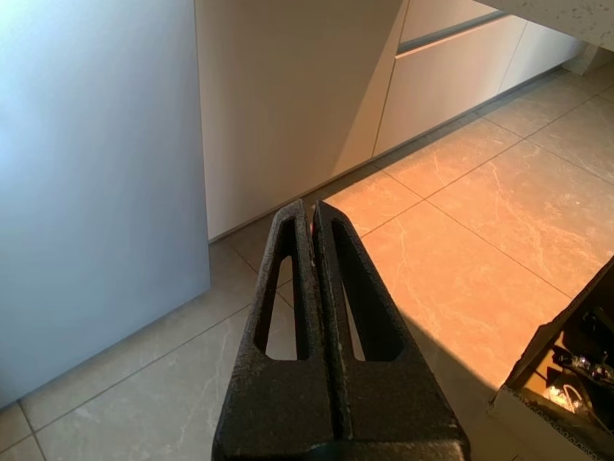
> Which is at a greater distance from the camera, point (454, 28) or point (515, 117)?
A) point (515, 117) B) point (454, 28)
A) point (515, 117)
> Depth reading at point (502, 34)?
A) 297 cm B) 156 cm
B) 156 cm
> What's the depth to point (495, 314)?
A) 552 cm B) 120 cm C) 1187 cm D) 257 cm
B) 120 cm
> I'm trying to figure out how much farther back point (515, 276) is than point (33, 190). Any idea?
A) 63 cm B) 120 cm C) 17 cm D) 33 cm
A) 63 cm
